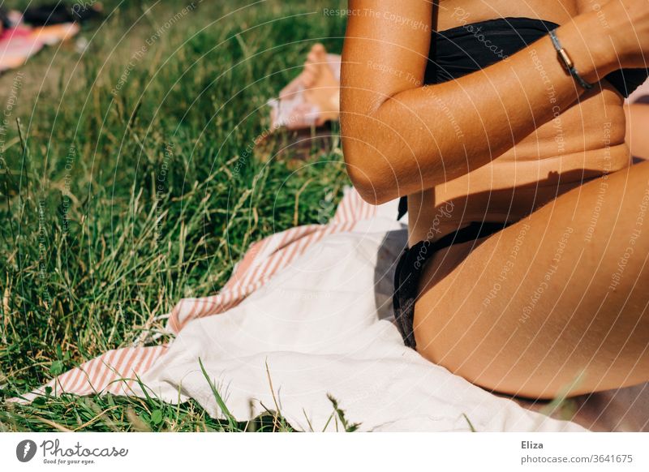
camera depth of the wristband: 94.7 centimeters
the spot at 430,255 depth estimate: 113.7 centimeters
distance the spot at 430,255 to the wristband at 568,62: 29.2 centimeters
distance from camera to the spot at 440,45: 110.4 centimeters
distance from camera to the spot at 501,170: 109.1 centimeters
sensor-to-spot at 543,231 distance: 99.1 centimeters
